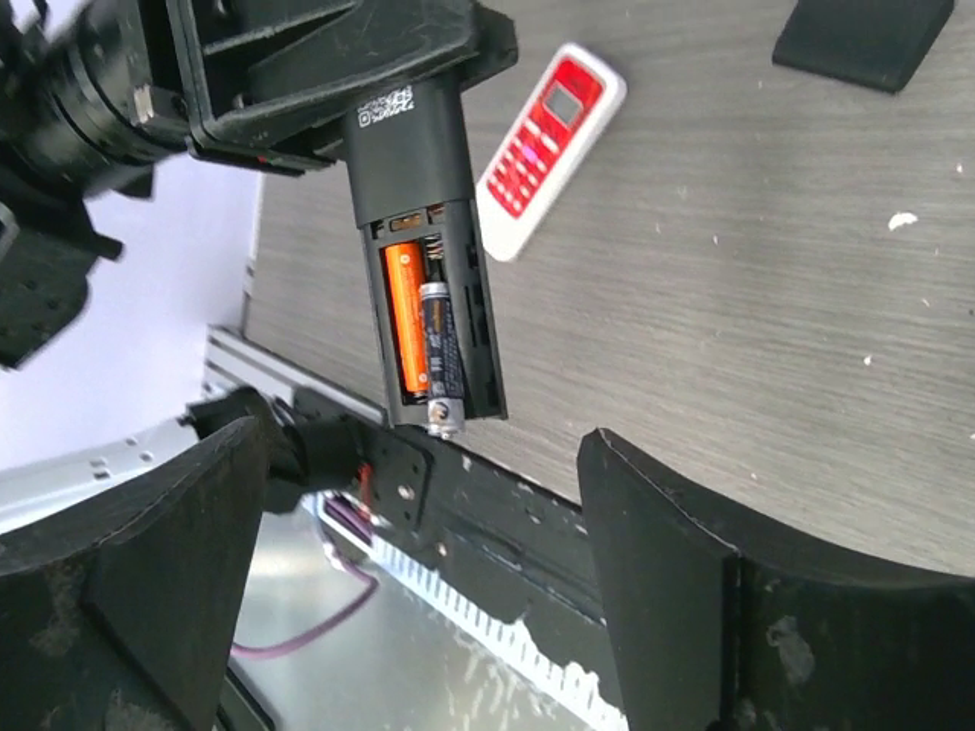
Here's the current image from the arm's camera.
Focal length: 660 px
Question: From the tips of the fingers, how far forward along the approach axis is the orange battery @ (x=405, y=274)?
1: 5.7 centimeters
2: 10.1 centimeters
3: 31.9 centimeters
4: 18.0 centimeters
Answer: 1: 5.7 centimeters

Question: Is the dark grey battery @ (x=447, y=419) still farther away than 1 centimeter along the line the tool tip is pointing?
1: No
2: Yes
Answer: 2: Yes

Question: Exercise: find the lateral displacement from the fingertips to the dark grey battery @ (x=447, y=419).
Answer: 0.6 centimeters right

